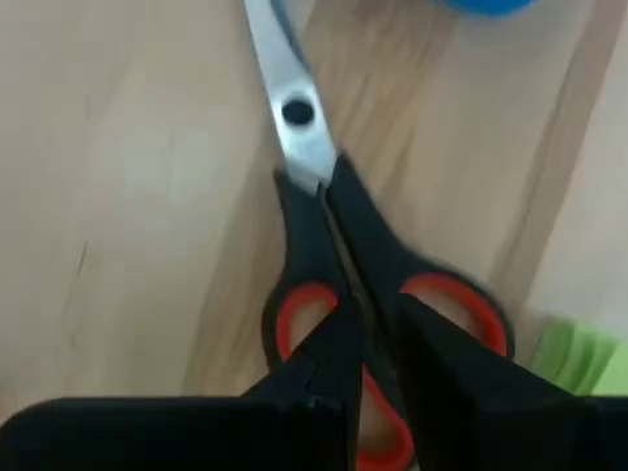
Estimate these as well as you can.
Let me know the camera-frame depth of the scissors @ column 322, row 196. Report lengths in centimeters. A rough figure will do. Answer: 13 cm
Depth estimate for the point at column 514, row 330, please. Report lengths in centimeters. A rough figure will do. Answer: 15 cm
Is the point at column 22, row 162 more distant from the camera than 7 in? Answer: Nope
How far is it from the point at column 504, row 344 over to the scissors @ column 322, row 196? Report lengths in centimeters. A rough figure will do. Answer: 8 cm
